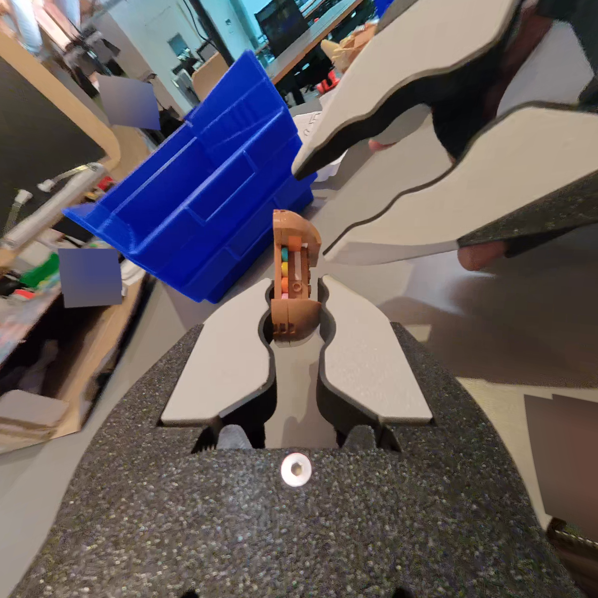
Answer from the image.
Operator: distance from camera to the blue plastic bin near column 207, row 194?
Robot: ~0.230 metres.
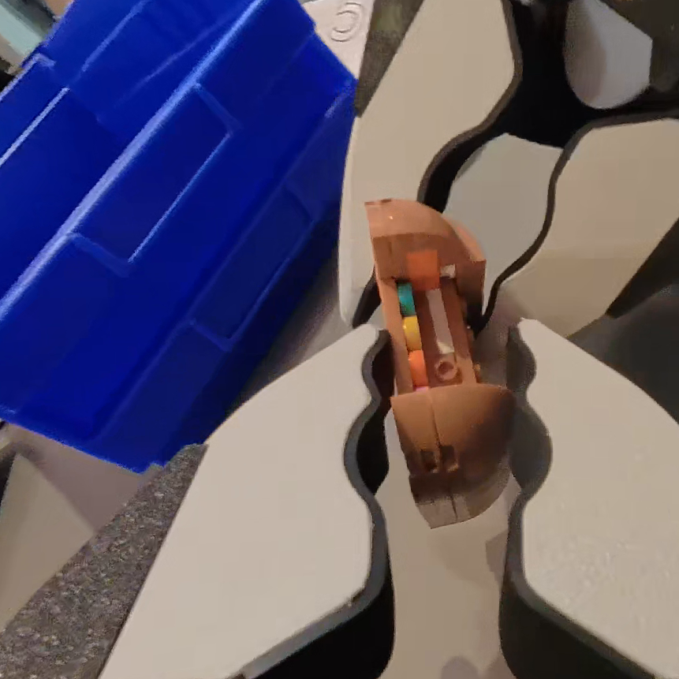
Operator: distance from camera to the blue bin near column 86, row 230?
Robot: ~0.252 metres.
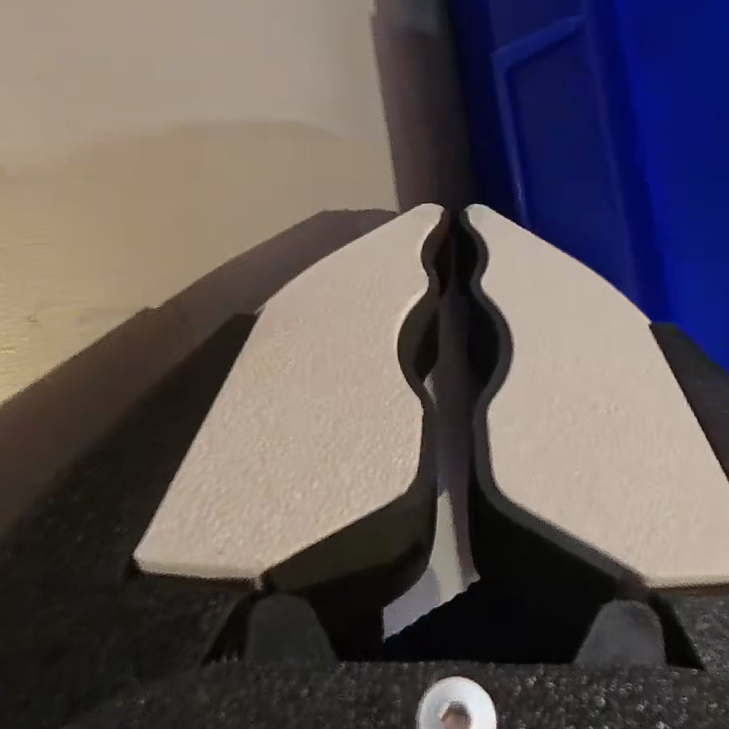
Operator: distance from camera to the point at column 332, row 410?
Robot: ~0.084 metres.
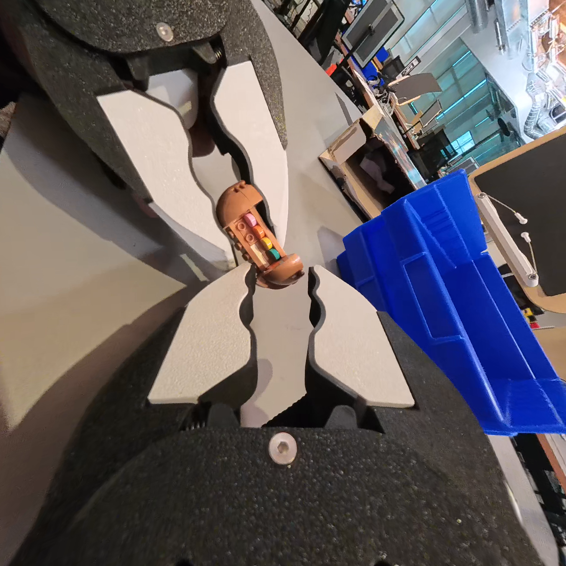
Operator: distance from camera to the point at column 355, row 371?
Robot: ~0.071 metres.
